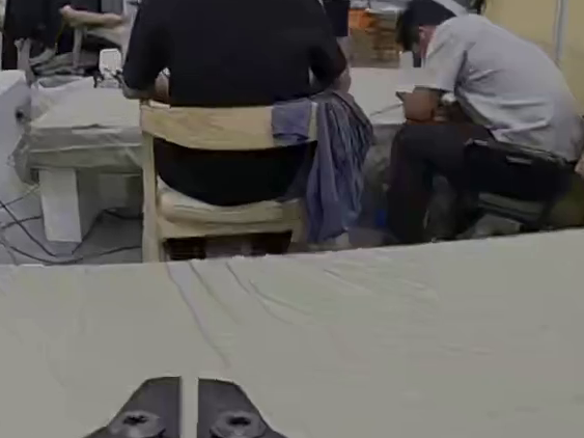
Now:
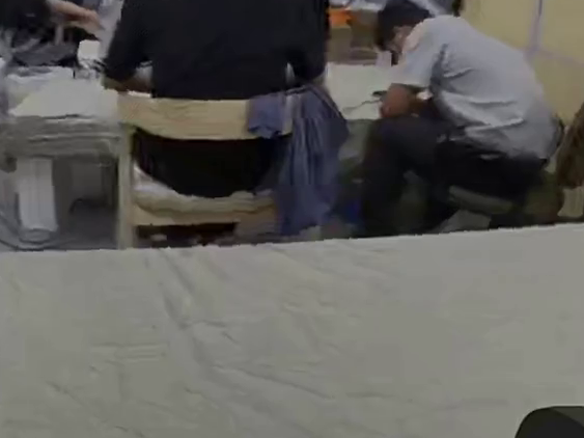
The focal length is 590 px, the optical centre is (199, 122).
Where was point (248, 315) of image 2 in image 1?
[274, 326]
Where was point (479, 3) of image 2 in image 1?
[501, 2]
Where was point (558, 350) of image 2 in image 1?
out of view
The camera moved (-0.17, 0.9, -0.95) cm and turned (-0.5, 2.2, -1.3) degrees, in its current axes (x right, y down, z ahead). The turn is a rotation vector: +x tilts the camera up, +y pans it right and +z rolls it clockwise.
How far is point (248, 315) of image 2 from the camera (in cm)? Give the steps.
In image 1: (274, 326)
Lens distortion: too large to triangulate
Depth ~ 89.4 cm
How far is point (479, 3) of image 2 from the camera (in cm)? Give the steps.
In image 1: (501, 2)
Lens distortion: too large to triangulate
Depth ~ 294.5 cm
